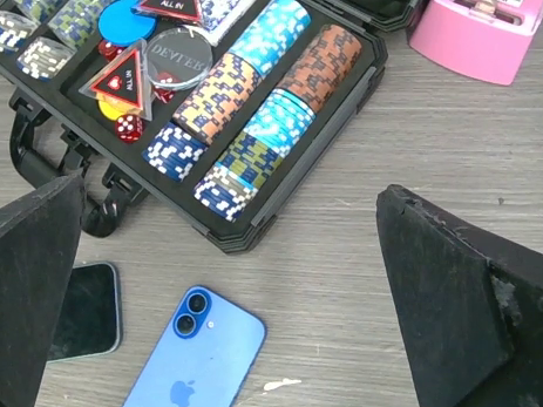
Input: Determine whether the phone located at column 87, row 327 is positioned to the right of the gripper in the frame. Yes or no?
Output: no
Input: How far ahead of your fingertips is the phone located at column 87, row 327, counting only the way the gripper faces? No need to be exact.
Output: roughly 2 inches
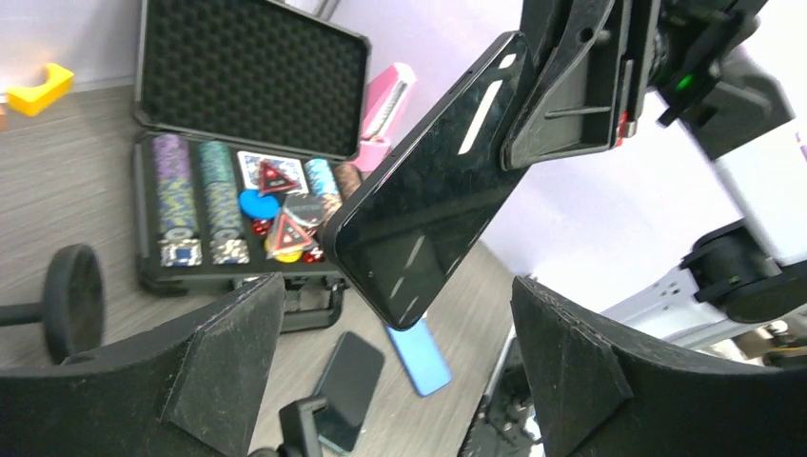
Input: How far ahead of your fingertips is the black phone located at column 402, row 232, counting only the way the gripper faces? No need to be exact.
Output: roughly 1 inch
